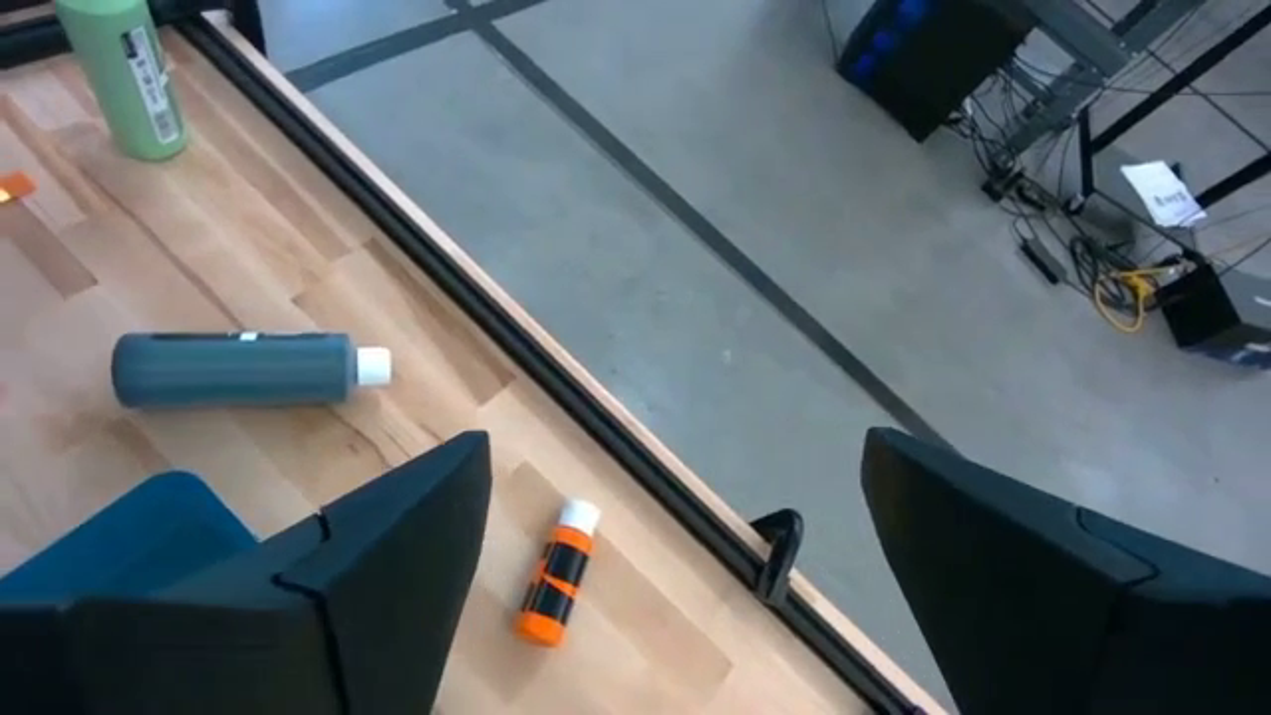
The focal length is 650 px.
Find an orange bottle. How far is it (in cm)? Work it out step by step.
Pixel: (563, 565)
Edges: (536, 642), (583, 500)
Size in pixels = sqrt((583 - 536)^2 + (642 - 500)^2) = 150 px
Real size ≈ 10.0 cm
Distance = focal length * real size / size in pixels = 650 * 10.0 / 150 = 43.3 cm
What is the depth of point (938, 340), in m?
2.062
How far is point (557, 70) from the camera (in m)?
2.053
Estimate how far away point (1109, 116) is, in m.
2.811
